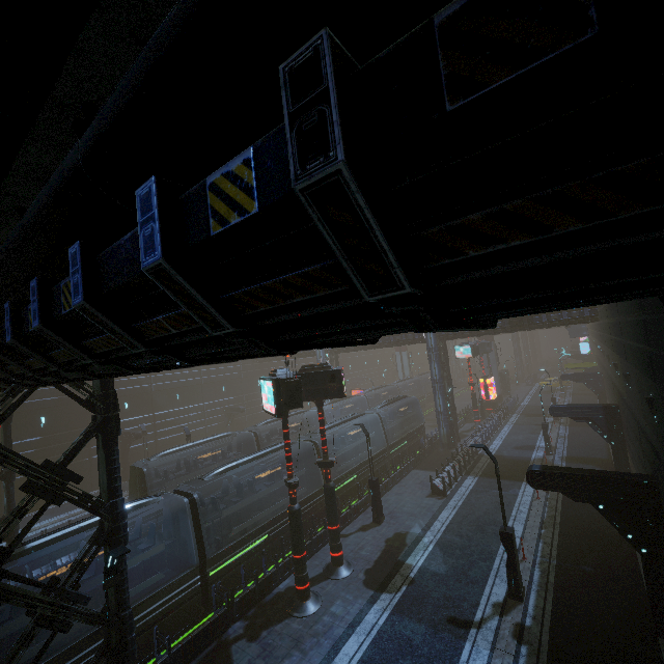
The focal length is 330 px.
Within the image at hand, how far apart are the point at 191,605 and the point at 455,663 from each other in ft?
32.5

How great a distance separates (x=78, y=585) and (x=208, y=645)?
6014 mm

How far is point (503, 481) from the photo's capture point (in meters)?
22.7

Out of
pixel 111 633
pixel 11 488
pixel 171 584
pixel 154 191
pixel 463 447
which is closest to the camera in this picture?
pixel 154 191

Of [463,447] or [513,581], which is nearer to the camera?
[513,581]

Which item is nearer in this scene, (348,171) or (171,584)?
(348,171)

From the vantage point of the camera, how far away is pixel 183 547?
14.1 m

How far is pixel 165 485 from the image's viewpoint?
776 inches

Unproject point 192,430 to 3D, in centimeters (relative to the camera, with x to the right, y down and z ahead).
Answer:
(-1651, 1160, 3928)

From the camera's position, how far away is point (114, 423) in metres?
9.37

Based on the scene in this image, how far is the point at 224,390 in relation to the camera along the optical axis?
143 feet

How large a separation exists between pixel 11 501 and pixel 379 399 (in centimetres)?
3332

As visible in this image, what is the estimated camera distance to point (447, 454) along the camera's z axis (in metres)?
29.4

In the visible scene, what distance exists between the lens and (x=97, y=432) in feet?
30.0

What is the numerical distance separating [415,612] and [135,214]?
625 inches

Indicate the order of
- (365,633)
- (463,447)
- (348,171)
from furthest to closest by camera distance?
1. (463,447)
2. (365,633)
3. (348,171)

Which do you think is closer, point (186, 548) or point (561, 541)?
point (186, 548)

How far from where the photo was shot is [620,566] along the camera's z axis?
13.6 m

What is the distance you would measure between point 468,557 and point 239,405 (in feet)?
115

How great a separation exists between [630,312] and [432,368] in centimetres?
2155

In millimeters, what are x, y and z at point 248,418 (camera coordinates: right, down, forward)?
(-11517, 11946, 45781)

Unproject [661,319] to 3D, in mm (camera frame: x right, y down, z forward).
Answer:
(6500, -256, 6551)

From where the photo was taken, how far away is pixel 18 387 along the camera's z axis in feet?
28.1
